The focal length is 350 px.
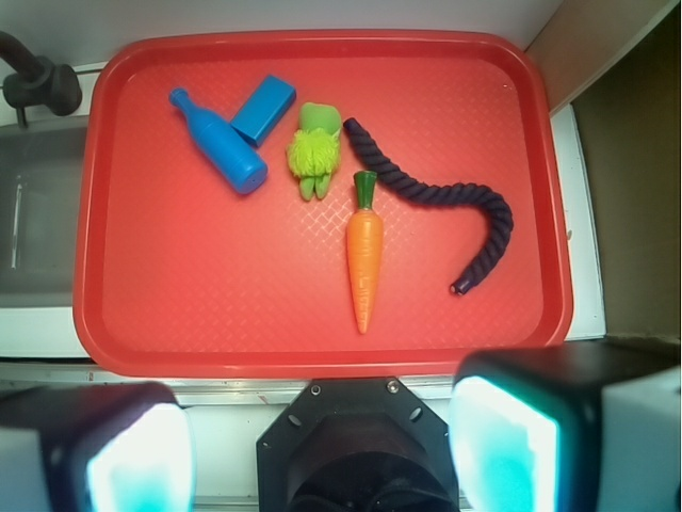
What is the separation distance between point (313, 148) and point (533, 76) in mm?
217

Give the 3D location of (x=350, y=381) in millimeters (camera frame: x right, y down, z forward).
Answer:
(20, 93, 271)

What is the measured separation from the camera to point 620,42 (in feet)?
0.703

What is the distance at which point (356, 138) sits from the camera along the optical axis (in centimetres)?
29.5

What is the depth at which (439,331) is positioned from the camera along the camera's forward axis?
0.289 m

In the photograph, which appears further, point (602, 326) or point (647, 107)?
point (602, 326)

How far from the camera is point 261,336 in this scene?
28.6cm

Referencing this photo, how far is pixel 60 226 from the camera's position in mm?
296

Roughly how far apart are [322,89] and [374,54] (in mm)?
59

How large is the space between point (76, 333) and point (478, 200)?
1.133ft

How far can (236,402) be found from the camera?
281 mm

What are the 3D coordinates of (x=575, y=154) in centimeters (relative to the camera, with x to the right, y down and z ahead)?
(23.8, -10.1, 31.6)

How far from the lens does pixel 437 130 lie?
30.9cm

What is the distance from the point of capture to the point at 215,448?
10.94 inches

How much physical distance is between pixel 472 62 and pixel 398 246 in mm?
192

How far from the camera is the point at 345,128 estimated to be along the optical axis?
30.4 centimetres

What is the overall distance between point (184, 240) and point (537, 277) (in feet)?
0.994

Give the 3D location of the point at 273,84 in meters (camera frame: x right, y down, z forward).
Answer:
(-0.044, -0.152, 0.299)
